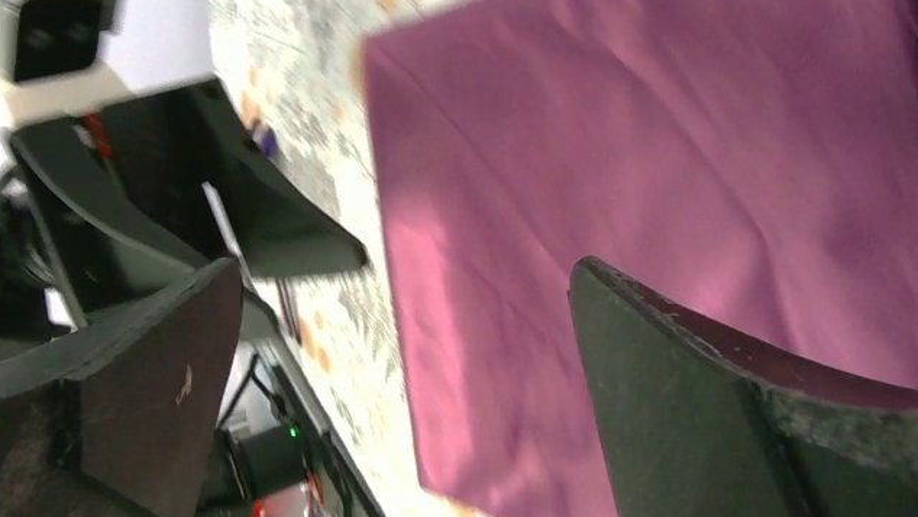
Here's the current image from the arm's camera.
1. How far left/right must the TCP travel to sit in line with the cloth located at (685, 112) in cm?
Right 7.5 centimetres.
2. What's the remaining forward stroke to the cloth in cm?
4.2 centimetres.
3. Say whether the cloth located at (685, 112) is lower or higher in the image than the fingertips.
Higher.
